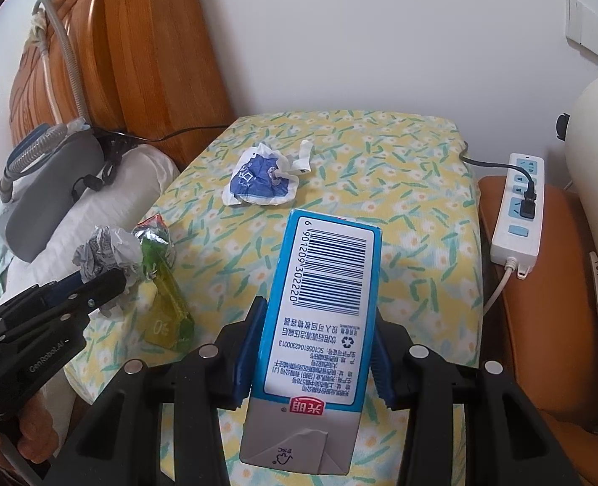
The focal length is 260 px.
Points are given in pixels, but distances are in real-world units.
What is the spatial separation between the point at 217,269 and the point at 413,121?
0.339m

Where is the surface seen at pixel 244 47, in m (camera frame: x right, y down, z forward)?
(-0.104, -0.351, 0.364)

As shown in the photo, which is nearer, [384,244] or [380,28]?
[384,244]

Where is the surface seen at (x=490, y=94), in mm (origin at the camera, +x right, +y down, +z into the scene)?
(303, -238, 280)

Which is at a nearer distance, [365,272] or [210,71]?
[365,272]

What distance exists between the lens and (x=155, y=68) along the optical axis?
28.3cm

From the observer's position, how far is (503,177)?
11.88 inches

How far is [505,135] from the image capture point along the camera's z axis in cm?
31.4

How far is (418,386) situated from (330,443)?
0.038 meters

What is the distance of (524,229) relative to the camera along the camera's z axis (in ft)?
0.657

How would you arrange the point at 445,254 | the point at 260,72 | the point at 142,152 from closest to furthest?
the point at 445,254, the point at 142,152, the point at 260,72

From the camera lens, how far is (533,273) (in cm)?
19.5

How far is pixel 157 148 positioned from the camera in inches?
15.02

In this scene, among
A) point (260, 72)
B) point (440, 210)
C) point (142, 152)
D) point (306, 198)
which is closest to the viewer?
point (440, 210)

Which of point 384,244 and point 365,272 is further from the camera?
point 384,244

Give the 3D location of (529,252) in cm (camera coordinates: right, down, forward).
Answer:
(23.2, 1.1, 18.5)

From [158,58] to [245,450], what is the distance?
0.448 metres

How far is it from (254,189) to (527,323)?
1.017ft

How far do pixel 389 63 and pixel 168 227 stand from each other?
39.7 centimetres

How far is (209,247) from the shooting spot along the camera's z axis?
0.251 metres

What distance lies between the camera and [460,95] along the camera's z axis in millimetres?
307

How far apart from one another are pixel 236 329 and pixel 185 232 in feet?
0.697

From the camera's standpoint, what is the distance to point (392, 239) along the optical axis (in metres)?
0.215
